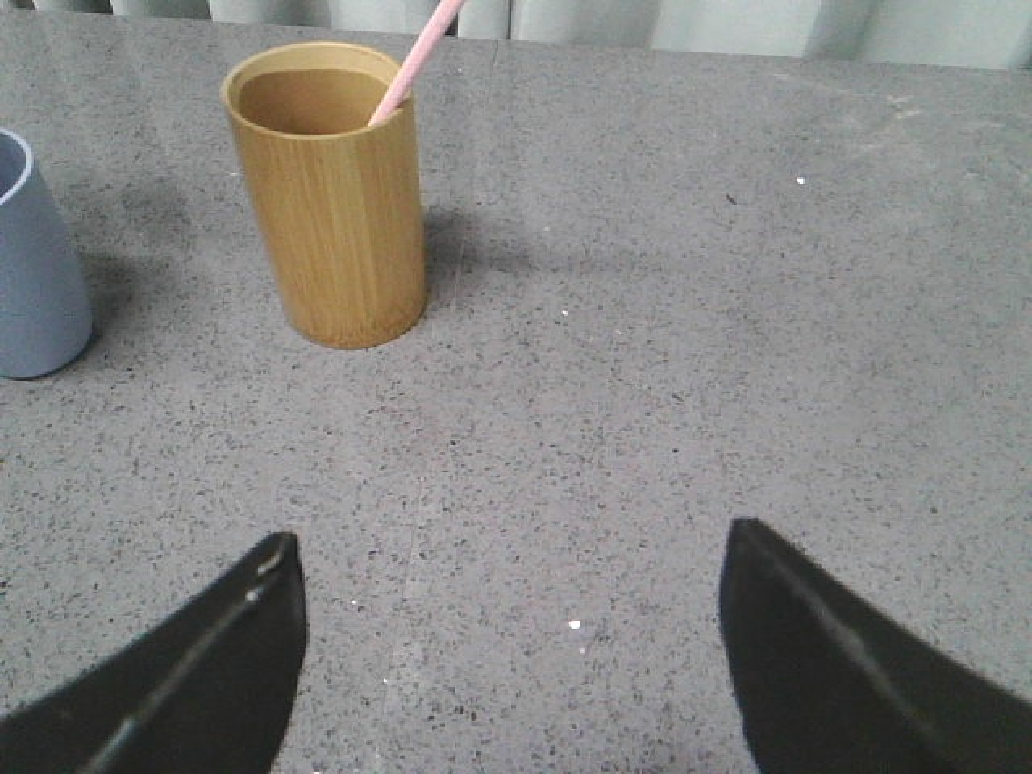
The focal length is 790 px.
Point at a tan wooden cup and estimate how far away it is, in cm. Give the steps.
Location: (331, 200)
Endpoints: (300, 43), (387, 341)
Span in the image = sqrt((387 - 300)^2 + (341 - 43)^2) = 310 px
Real span: about 14.6 cm
Depth = focal length * real span / span in the image = 790 * 14.6 / 310 = 37.2 cm
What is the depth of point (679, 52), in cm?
63.7
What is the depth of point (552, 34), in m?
0.64
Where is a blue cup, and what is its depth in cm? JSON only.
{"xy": [33, 266], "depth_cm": 35.8}
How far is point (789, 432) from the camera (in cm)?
39.3
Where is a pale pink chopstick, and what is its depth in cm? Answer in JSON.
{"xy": [416, 55], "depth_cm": 31.3}
